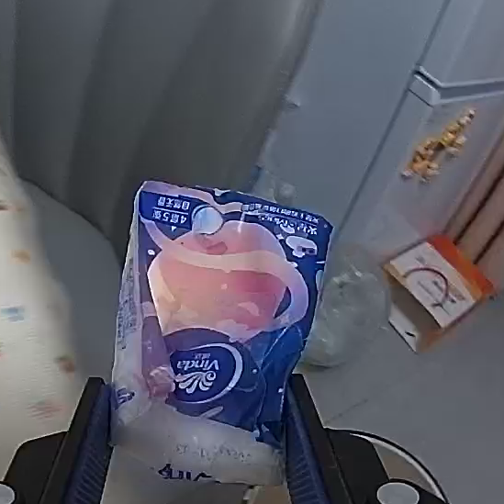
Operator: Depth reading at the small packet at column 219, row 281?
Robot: 0.128 m
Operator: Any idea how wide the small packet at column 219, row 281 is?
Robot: 0.042 m
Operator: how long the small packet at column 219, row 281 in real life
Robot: 0.071 m
